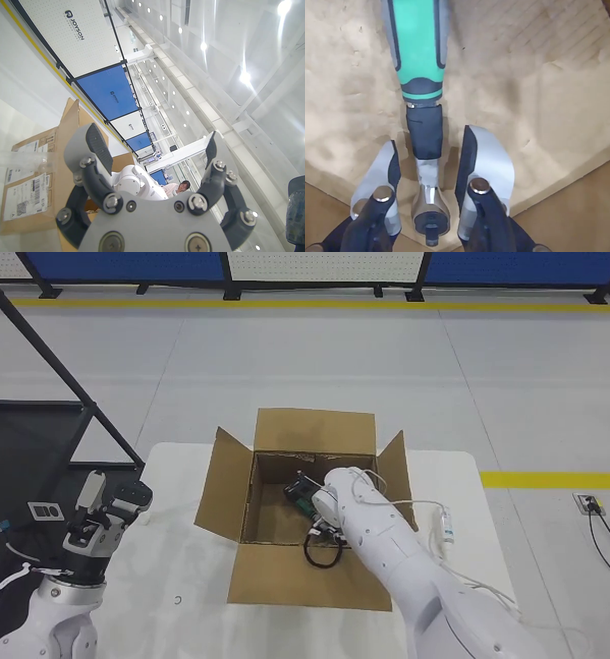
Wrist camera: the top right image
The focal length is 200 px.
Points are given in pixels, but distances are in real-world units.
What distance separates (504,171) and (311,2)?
0.146m

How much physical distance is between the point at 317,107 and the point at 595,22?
203 millimetres

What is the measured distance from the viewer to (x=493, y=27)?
0.132 meters

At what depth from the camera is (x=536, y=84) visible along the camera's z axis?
6.16 inches

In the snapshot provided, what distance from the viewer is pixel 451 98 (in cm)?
15.4

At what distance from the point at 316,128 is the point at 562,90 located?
0.637ft

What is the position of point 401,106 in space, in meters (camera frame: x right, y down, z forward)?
(-0.043, -0.013, 0.149)

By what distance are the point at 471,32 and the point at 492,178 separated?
0.092 meters

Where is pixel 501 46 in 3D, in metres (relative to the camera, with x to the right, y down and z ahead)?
(0.029, -0.052, 0.139)

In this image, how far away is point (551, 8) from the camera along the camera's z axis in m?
0.129

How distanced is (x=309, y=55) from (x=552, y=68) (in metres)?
0.169

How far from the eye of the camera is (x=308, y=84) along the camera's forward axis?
13.2 centimetres

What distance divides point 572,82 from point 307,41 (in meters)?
0.188

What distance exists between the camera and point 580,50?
0.478 feet

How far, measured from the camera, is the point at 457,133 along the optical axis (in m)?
0.171

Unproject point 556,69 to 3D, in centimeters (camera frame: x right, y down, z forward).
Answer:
(7.1, -4.0, 15.2)

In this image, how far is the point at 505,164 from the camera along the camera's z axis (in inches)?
4.05

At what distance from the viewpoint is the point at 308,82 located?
131mm
